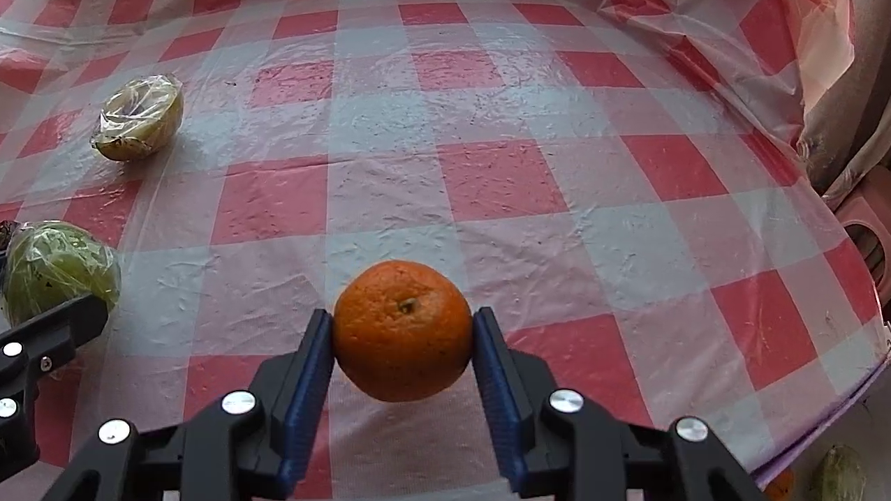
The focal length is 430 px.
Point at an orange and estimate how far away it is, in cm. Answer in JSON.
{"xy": [403, 329], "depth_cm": 10.5}
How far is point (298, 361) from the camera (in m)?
0.092
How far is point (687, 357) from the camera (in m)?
0.140
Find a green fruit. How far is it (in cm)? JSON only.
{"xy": [58, 270], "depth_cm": 12.3}
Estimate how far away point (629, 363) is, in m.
0.142
